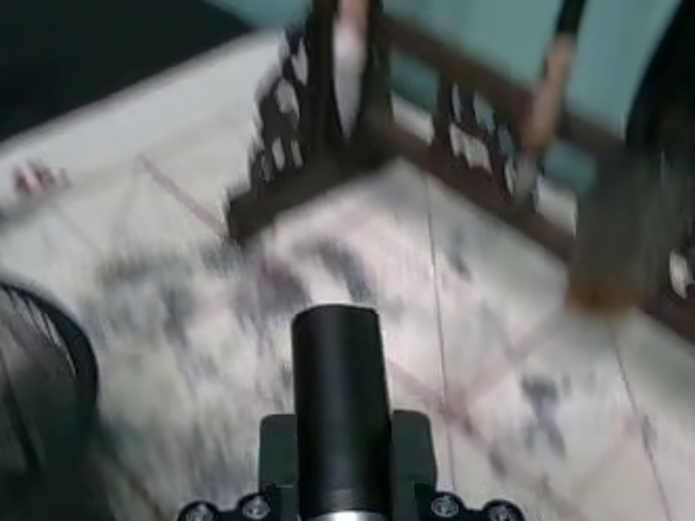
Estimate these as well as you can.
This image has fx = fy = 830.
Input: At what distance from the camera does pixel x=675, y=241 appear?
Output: Pixel x=675, y=241 sits about 23.3 cm away.
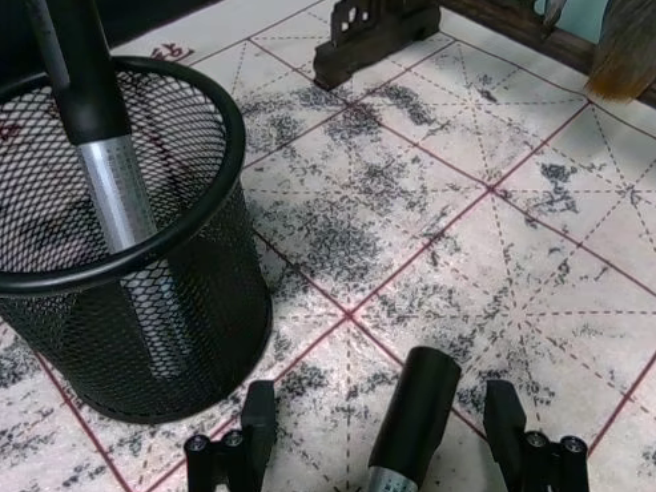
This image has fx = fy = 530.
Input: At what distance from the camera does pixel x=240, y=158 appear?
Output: Pixel x=240, y=158 sits about 13.9 cm away.
